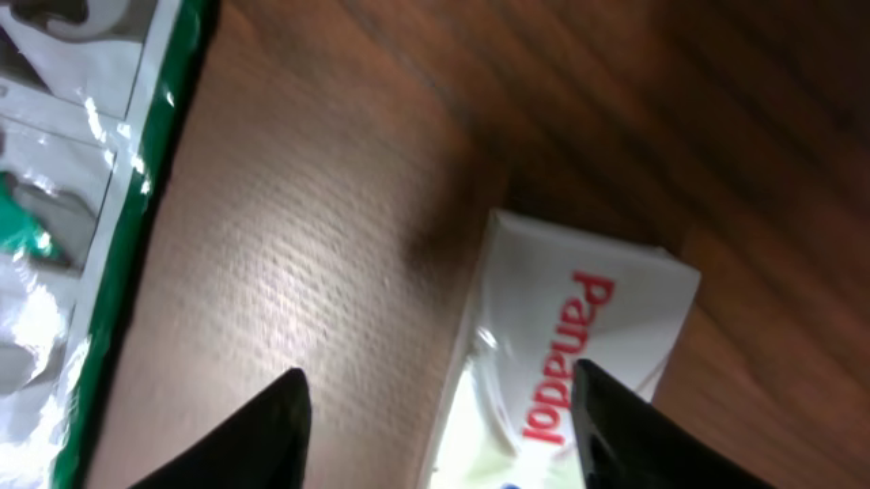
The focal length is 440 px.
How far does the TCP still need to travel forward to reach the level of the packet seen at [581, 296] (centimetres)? 2.7cm.
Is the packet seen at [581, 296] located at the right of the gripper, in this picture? Yes.
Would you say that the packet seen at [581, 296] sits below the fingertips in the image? No.
